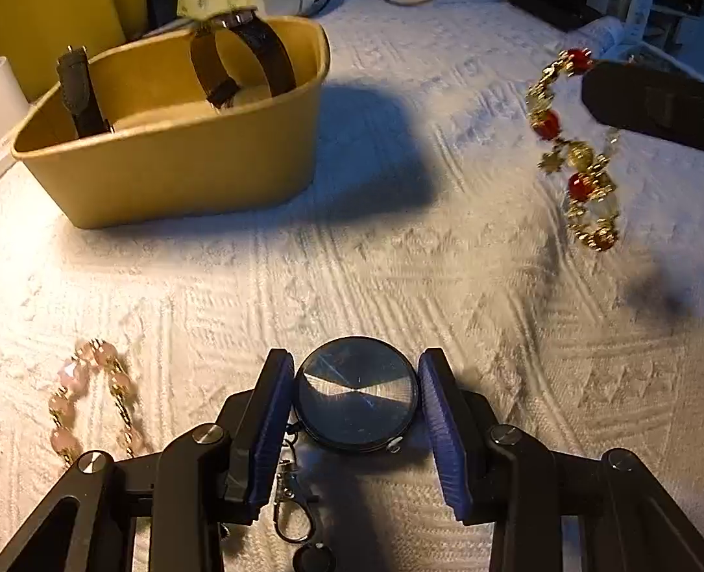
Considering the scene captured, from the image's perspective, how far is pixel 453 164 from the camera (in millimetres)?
191

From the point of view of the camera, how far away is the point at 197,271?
0.520ft

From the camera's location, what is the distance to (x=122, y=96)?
0.21 meters

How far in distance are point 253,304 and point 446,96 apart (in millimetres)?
179

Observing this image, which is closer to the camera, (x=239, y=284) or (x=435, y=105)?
(x=239, y=284)

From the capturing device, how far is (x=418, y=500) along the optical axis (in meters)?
0.11

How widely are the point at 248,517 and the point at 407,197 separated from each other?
0.15 meters

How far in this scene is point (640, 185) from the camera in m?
0.18

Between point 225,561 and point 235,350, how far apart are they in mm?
74

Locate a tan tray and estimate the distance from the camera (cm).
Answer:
[152,167], 14.4 cm

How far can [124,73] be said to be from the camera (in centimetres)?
20.0

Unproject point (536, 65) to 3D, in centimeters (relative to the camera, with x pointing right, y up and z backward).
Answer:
(14.9, 17.3, -26.0)

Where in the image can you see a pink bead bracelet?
(95,406)

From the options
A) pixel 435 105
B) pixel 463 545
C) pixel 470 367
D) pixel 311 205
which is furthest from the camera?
pixel 435 105

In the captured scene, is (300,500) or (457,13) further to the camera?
(457,13)

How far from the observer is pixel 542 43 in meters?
0.29

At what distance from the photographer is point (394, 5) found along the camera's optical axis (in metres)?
0.34

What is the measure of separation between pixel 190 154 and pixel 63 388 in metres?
0.11

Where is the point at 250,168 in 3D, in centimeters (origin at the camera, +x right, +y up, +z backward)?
(-4.2, 4.7, -15.4)

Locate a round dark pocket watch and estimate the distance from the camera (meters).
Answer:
[356,396], 0.116 meters
